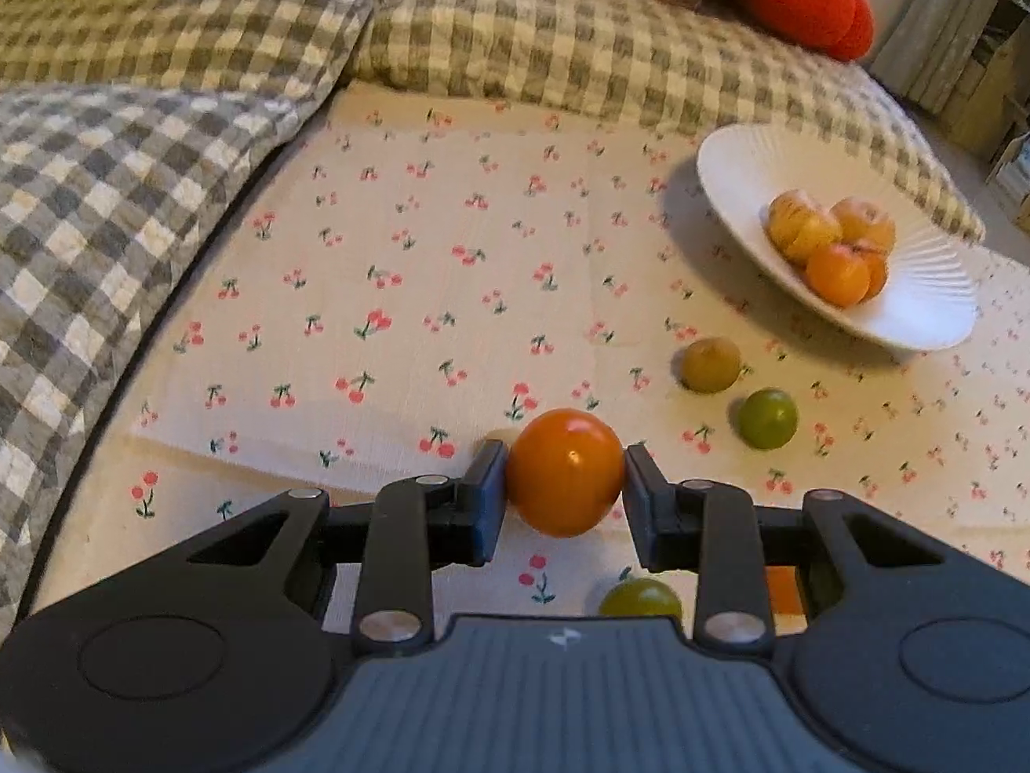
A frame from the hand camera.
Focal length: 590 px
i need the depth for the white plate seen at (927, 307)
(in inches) 13.0in
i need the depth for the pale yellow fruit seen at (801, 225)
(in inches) 12.9in
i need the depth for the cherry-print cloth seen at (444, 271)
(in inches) 11.5in
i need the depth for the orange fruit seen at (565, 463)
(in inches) 5.4in
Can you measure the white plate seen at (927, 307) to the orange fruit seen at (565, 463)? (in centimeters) 31.1cm
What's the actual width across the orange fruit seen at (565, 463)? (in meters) 0.029m
